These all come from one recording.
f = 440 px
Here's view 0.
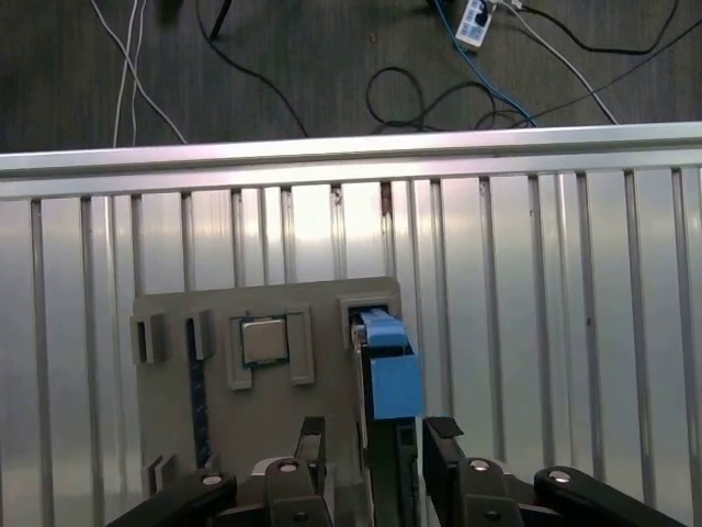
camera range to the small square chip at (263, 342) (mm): 326
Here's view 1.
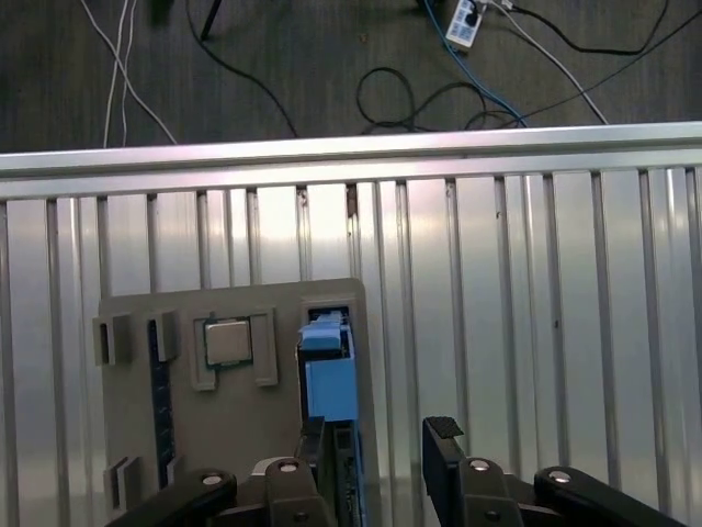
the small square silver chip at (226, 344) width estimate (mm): 32
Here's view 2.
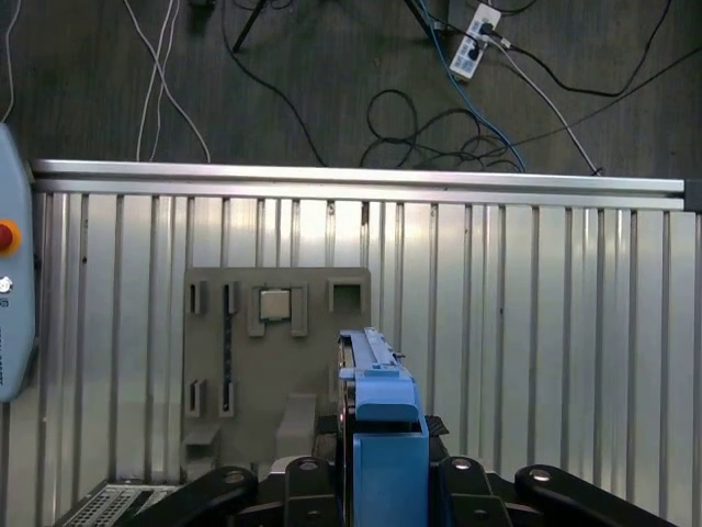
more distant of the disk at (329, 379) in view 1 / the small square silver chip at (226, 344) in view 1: small square silver chip
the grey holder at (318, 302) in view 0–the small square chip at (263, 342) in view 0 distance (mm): 51
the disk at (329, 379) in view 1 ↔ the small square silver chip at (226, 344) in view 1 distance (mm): 163
